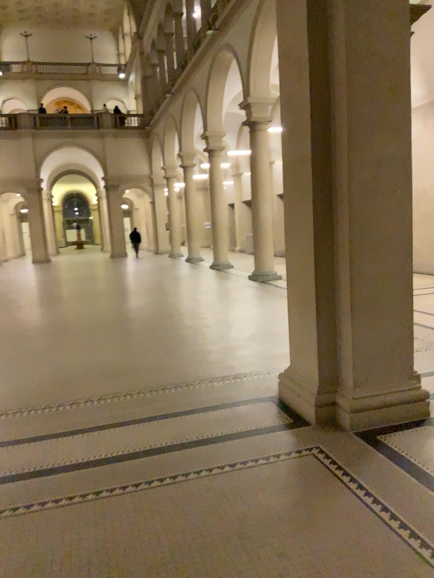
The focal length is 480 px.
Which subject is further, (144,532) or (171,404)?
(171,404)

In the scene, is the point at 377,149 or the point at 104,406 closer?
the point at 377,149

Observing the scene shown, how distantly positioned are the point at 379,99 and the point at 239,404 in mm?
2714

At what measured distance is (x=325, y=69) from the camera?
356 cm

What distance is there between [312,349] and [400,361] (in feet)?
2.25

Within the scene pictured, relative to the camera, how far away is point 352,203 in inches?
139

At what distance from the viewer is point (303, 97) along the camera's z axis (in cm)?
371

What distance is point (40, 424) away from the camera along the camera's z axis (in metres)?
4.05

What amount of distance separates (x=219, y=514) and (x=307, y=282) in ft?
6.36

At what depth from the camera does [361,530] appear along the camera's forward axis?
2447 mm

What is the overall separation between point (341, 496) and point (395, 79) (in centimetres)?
287

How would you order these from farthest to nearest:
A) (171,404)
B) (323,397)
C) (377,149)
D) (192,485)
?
1. (171,404)
2. (323,397)
3. (377,149)
4. (192,485)

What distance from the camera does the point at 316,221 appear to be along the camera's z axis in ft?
12.3

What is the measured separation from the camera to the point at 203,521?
2.60 metres

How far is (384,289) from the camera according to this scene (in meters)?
3.68

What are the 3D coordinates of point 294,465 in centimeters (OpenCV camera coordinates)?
(51, 120, 315)

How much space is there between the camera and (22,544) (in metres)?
2.48

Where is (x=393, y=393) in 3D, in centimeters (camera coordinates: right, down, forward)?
(138, 86, 374)

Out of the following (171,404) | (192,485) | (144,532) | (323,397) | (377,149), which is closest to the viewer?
(144,532)

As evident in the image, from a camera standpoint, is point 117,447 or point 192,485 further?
point 117,447

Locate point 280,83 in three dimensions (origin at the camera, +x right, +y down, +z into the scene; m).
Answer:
(0.51, -1.58, 3.81)

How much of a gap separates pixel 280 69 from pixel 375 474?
3002 millimetres

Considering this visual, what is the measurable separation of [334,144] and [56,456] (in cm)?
308
